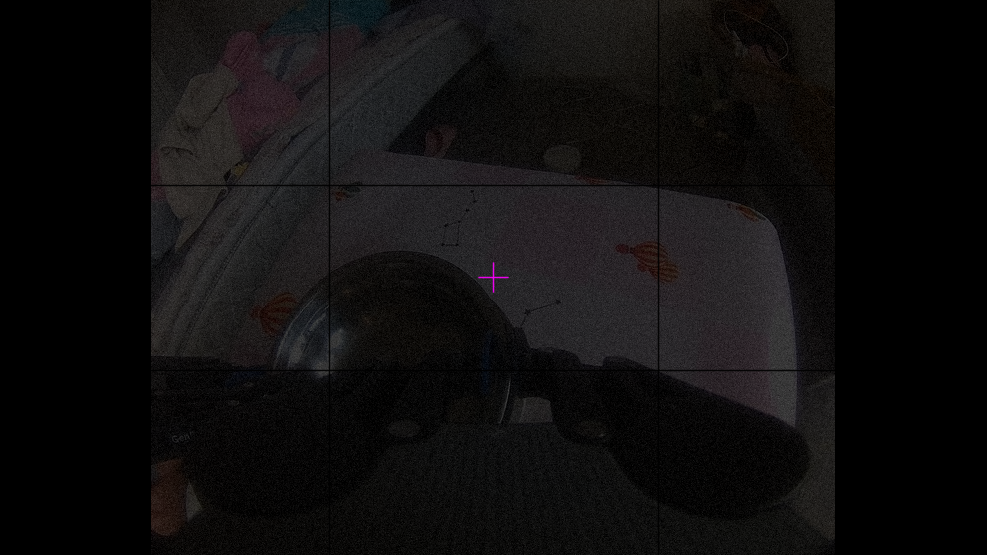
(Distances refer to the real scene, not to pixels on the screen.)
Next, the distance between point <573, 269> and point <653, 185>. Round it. 0.80m.
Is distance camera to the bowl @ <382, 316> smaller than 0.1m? Nope.
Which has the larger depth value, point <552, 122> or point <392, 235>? Point <552, 122>.
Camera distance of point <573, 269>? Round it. 0.27m.
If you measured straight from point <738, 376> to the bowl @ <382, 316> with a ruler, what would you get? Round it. 0.26m.
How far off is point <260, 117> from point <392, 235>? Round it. 0.71m.
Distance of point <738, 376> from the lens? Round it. 0.18m.
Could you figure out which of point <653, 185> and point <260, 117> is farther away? Point <653, 185>.
